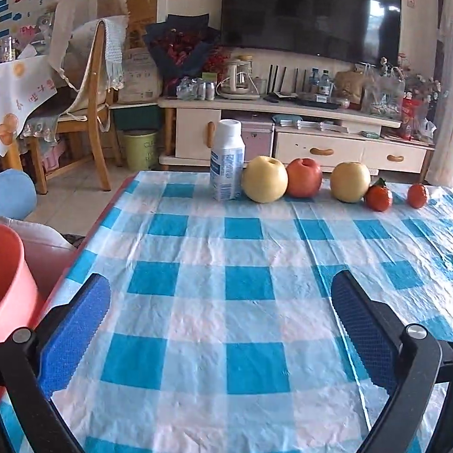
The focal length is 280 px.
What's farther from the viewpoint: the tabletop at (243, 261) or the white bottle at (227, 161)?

the white bottle

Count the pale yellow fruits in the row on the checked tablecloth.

There are two pale yellow fruits in the row.

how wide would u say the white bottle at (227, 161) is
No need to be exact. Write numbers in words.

two inches

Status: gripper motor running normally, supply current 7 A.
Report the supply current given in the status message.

The supply current is 7 A.

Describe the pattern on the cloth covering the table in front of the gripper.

It has a blue and white checked pattern.

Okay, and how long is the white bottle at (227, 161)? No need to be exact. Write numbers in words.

five inches

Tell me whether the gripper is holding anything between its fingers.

No, it's empty.

